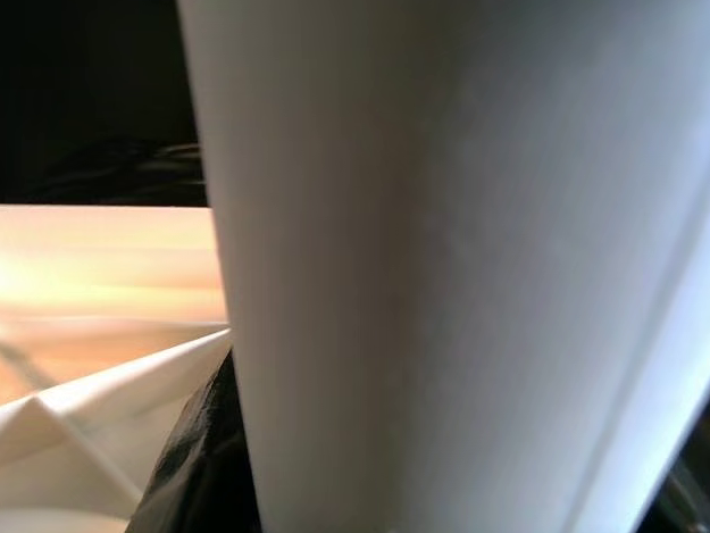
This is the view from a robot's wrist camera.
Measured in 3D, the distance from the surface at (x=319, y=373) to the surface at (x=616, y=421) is 0.042 metres.
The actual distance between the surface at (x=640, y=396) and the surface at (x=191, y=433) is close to 0.063 metres.
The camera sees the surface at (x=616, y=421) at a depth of 0.063 metres.
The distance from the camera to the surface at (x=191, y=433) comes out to 0.065 metres.
